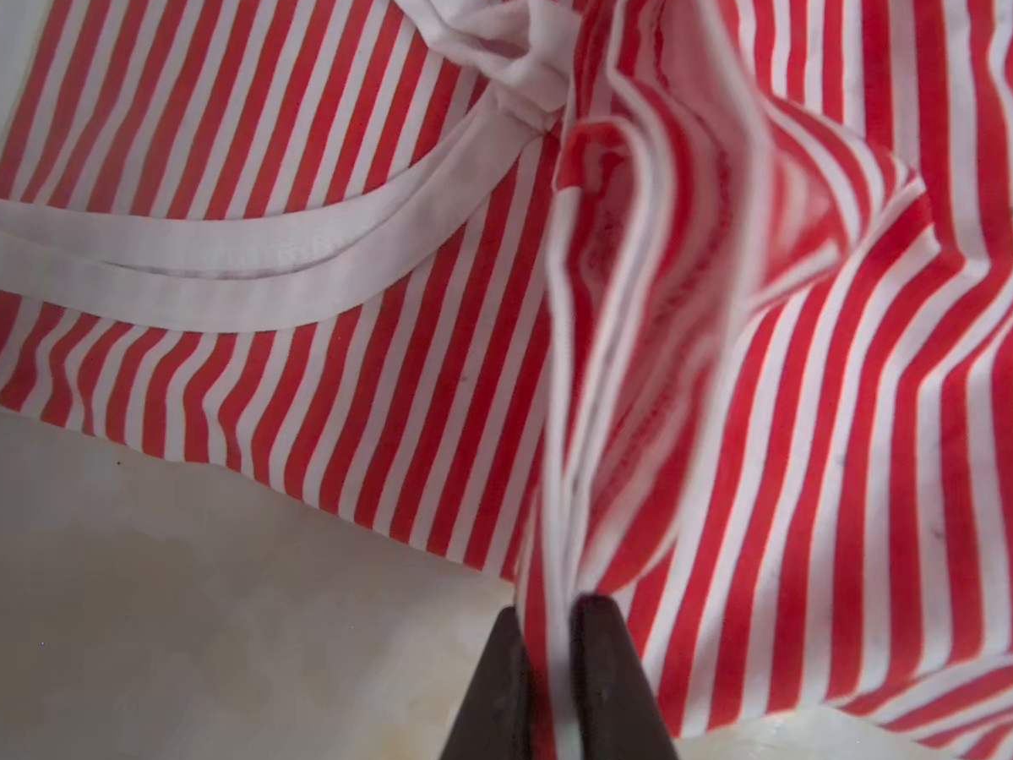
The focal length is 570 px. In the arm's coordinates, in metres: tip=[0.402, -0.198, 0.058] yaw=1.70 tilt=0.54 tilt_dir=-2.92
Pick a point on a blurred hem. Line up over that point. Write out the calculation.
Blurred hem: at (563, 445)
Where the gripper would land: (545, 648)
Gap right in the picture ≈ 0.003 m
Gap up in the picture ≈ 0.031 m
Picture right, in the arm's axes = (cos(yaw), sin(yaw)) = (cos(1.70), sin(1.70)) = (-0.129, 0.992)
Picture up, in the arm's axes = (-sin(yaw), cos(yaw)) = (-0.992, -0.129)
Move = gap right · picture right + gap up · picture up = 0.003 · (-0.129, 0.992) + 0.031 · (-0.992, -0.129) = (-0.031, -0.001) m
Goal = tip + move = (0.402, -0.198) + (-0.031, -0.001) = (0.371, -0.199) m
Length of the move = √((-0.031)² + (-0.001)²) = 0.031 m
Lined up before moving (within 0.02 m)? 0.031 ≥ 0.02, so no
